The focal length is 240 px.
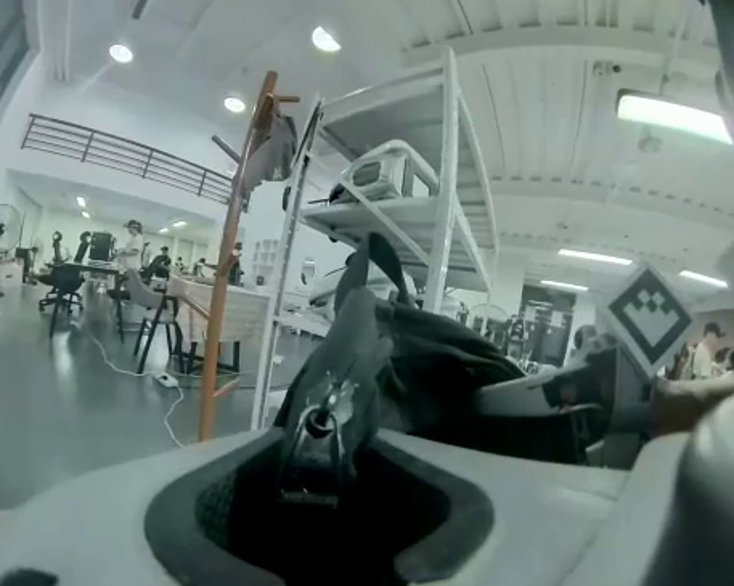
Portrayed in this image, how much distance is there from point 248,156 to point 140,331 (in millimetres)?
2073

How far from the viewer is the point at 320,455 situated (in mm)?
77

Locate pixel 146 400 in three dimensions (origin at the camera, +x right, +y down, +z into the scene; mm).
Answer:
(-1310, 653, 1004)

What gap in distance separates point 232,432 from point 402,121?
170.5 cm

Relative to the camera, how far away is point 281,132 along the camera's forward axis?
0.515m

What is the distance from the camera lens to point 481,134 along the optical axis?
2110 mm

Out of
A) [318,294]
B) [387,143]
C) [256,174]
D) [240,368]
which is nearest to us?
[256,174]

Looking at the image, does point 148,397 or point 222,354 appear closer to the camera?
point 148,397

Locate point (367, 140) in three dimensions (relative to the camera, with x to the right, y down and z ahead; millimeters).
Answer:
(22, -709, 1047)

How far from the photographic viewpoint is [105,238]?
2459 millimetres

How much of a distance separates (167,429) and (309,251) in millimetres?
4254

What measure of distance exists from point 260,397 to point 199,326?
0.953m

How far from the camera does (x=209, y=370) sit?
1.583ft

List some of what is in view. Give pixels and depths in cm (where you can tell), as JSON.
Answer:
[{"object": "buckle", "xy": [325, 427]}, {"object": "coat rack", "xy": [224, 275], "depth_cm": 49.5}]

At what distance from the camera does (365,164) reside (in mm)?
750

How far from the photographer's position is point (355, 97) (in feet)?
2.727

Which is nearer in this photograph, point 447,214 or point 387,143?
point 447,214

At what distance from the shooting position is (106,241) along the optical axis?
97.93 inches
